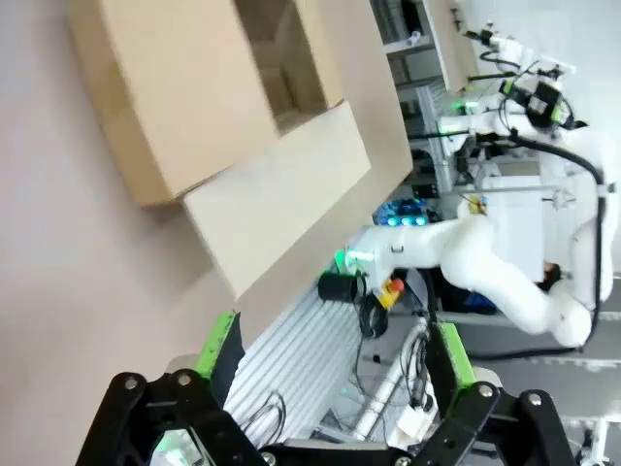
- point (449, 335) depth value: 12.3 centimeters
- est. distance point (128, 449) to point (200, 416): 2.5 centimeters
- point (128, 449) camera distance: 7.7 centimeters
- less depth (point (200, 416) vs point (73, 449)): point (200, 416)
